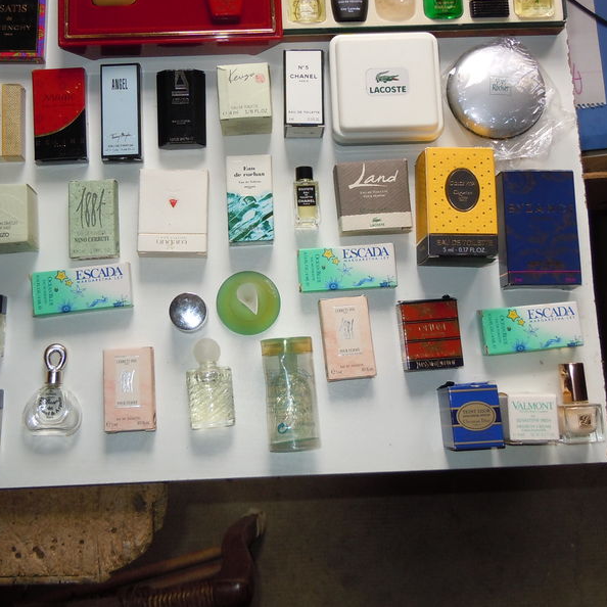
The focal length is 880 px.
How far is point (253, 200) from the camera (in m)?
0.631
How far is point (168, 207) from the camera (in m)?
0.625
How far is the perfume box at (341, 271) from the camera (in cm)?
69.2
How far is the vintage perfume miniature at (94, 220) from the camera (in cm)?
63.9
